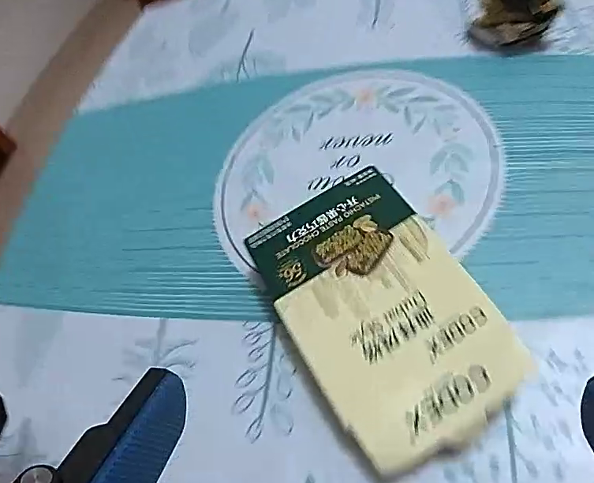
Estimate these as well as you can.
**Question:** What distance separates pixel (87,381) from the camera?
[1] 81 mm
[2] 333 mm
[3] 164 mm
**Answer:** 2

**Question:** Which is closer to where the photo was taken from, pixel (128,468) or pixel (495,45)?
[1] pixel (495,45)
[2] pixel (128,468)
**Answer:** 2

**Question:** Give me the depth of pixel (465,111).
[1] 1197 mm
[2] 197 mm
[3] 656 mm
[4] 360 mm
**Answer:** 4

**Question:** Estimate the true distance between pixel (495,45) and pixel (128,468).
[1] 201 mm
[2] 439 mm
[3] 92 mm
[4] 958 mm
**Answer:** 2

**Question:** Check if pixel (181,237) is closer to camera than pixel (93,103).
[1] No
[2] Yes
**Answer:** 2

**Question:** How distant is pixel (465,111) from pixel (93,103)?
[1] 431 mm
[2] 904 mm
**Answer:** 1

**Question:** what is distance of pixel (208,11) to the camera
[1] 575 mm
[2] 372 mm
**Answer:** 1

